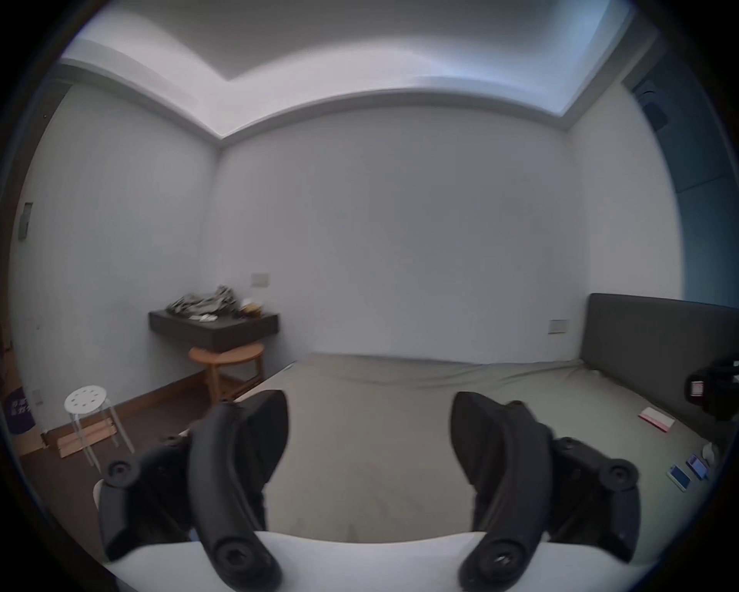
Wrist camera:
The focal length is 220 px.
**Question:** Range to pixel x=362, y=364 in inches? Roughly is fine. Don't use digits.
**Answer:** fifty inches

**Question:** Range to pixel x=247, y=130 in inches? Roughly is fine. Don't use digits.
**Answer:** fifty-six inches

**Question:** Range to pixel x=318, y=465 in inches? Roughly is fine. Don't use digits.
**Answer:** nineteen inches

